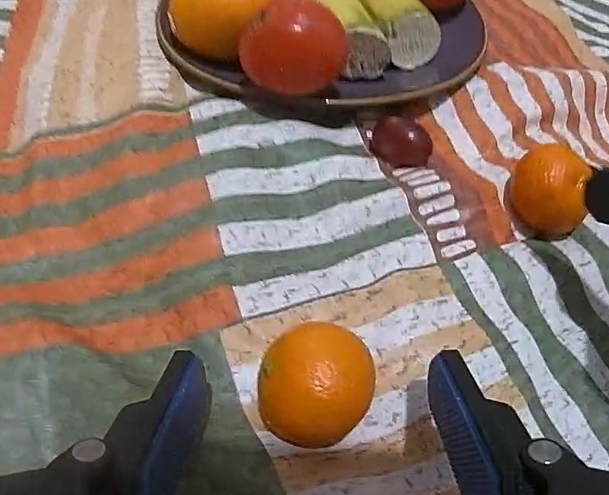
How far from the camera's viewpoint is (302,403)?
0.373 ft

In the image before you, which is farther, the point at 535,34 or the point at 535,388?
the point at 535,34

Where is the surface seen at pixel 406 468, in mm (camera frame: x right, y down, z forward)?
(29, 63, 121)

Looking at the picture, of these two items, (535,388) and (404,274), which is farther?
(404,274)

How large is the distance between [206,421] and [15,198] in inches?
5.02

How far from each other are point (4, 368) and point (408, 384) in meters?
0.13

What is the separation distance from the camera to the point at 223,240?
16.3cm

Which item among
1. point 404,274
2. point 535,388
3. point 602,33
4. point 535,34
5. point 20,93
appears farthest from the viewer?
point 602,33

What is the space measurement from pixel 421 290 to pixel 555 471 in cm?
9.4

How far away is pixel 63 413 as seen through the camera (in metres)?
0.12

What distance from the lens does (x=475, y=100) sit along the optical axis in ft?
0.71

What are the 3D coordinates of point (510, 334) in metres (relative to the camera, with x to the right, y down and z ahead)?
(0.072, 0.031, 0.150)

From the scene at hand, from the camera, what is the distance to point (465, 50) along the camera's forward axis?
230 mm

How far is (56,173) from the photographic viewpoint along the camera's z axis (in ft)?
0.58

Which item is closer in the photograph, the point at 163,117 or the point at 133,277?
the point at 133,277

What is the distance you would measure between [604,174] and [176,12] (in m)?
0.19

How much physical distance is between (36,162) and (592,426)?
0.802 feet

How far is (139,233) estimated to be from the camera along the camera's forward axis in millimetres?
165

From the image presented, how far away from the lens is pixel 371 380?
0.399ft

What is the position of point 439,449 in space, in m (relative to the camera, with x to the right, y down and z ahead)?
(0.040, 0.060, 0.125)

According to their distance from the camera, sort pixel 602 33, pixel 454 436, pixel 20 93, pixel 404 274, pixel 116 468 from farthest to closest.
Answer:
1. pixel 602 33
2. pixel 20 93
3. pixel 404 274
4. pixel 454 436
5. pixel 116 468

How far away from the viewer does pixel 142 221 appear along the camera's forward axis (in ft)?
0.55
